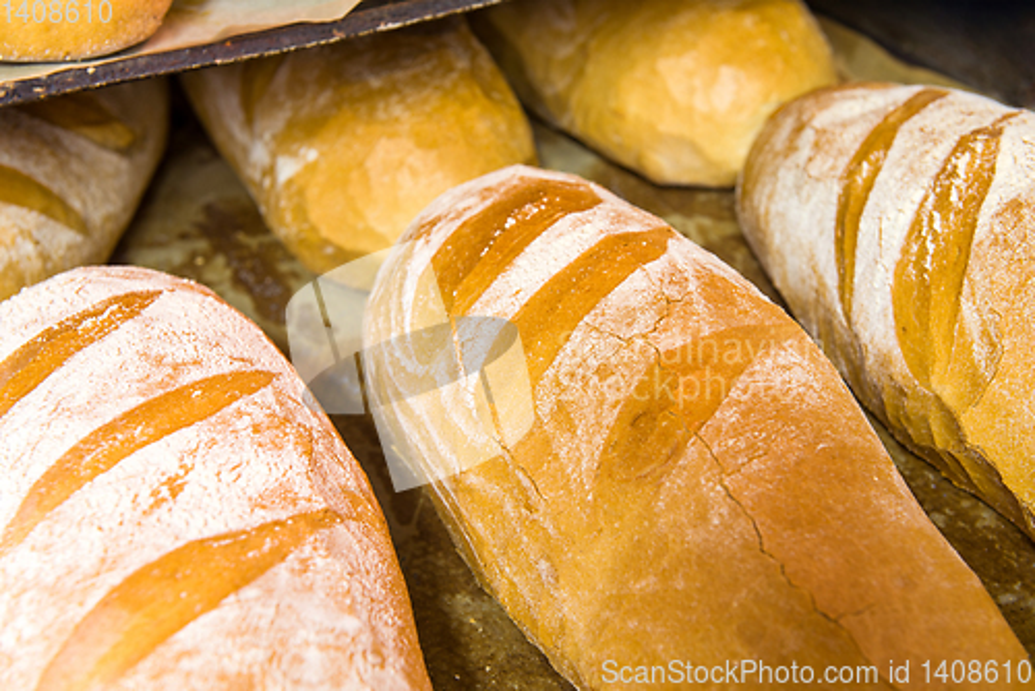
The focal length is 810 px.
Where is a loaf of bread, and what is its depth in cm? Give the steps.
Location: (363, 135)
Edge pixels: (226, 156), (516, 106)
Size in the image = √((516 − 226)² + (156 − 106)²) = 294 px
True size ≈ 12.5 cm
Distance = focal length × true size / size in the image = 810 × 12.5 / 294 = 34.4 cm
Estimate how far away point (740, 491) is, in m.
0.213
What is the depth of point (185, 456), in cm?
21.9
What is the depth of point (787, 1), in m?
0.383
